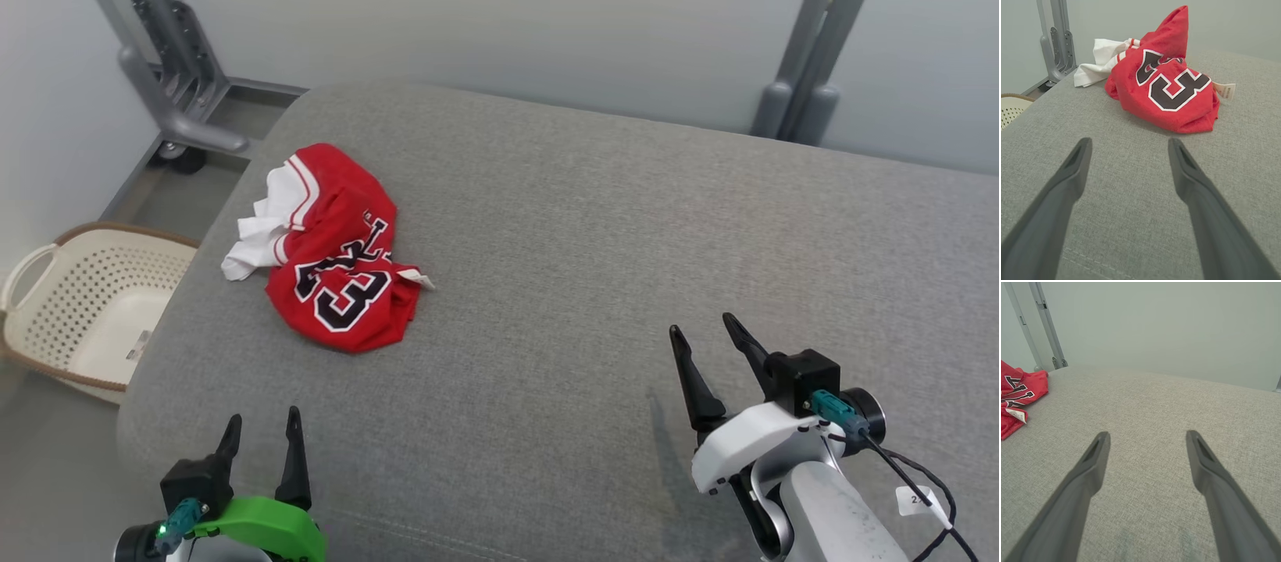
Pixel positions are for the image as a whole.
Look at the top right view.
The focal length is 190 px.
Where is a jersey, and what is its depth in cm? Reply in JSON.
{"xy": [1162, 97], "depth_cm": 20.8}
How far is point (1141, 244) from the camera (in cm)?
14.9
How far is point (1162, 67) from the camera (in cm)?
21.2
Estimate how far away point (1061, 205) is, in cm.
6.8
